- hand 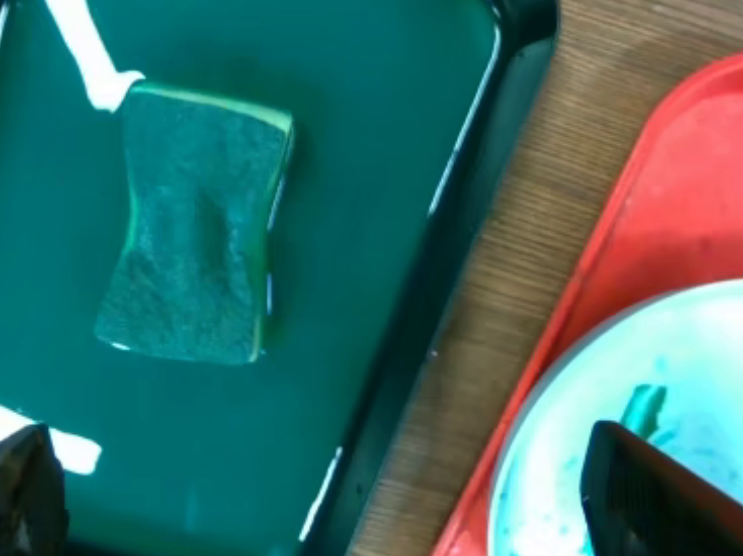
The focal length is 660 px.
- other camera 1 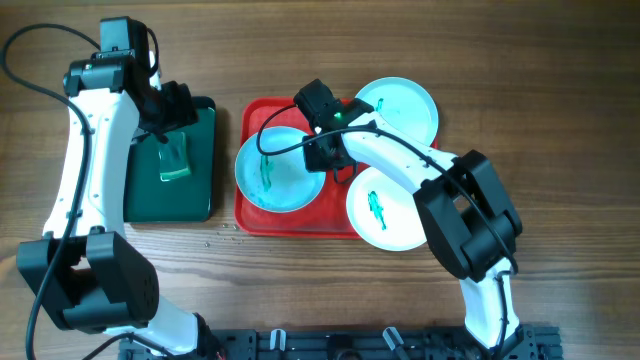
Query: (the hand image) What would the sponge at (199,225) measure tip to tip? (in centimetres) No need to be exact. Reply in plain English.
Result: Looks like 9cm.
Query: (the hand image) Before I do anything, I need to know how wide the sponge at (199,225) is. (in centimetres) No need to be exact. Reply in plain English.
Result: Probably around 5cm.
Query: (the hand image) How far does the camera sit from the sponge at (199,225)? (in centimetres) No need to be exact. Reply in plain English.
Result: The camera is 22cm from the sponge at (199,225).
